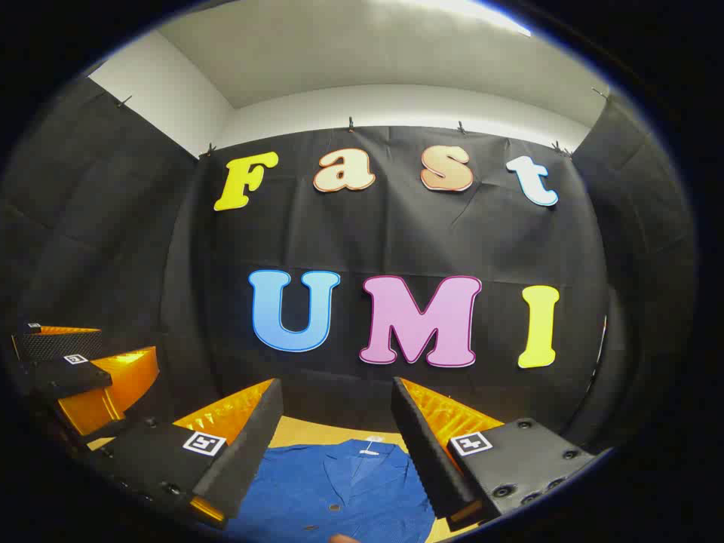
What distance separates point [383, 342] from the camera? Answer in a sentence.
It's roughly 71.1 cm from the lens.
Can you tell how far point [182, 308] is from the camera? Answer in a sentence.
That's 72.7 cm.
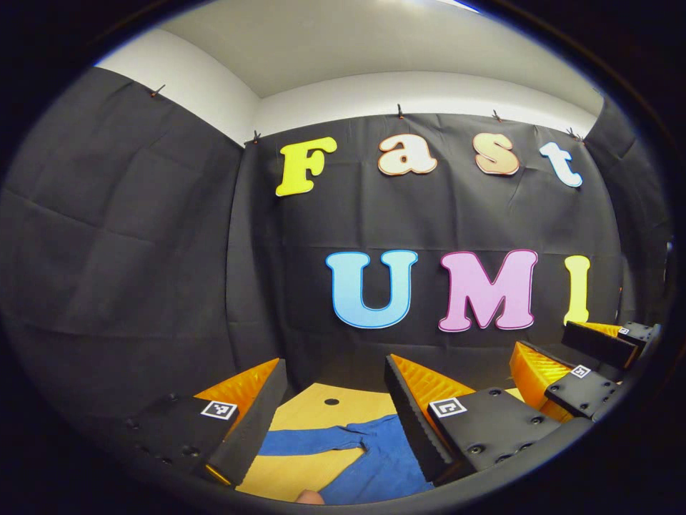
What distance separates the yellow table @ [311, 415] from the camera? Answer in a sentence.
It's roughly 60.2 cm from the lens.
Can you tell how far point [289, 189] is from the camera? Answer in a sentence.
That's 99.2 cm.
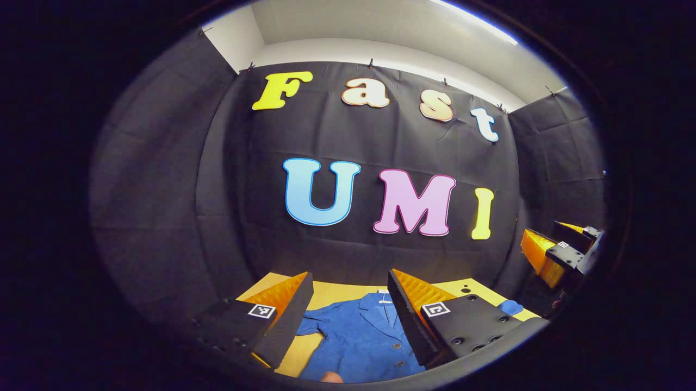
What distance separates point [433, 132] from the camera? Answer in a sentence.
It's roughly 78.5 cm from the lens.
Can you tell how far point [395, 93] is from the camera? Answer in a sentence.
That's 80.1 cm.
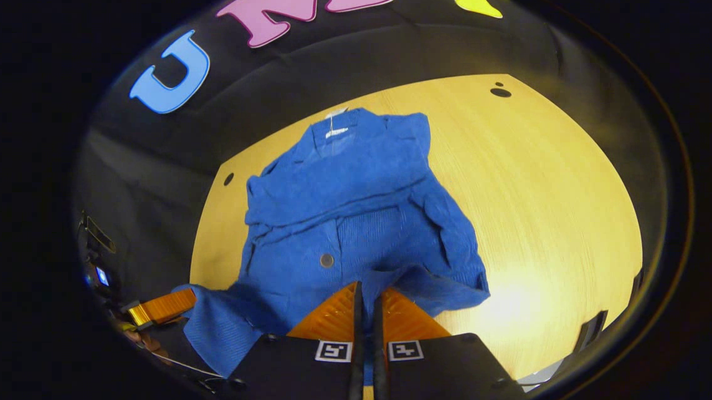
What distance separates the small white tag @ [335, 132] from the camera? Answer in a sentence.
It's roughly 45.4 cm from the lens.
Can you tell how far point [430, 344] is from the camera? Answer in a sentence.
That's 5.8 cm.
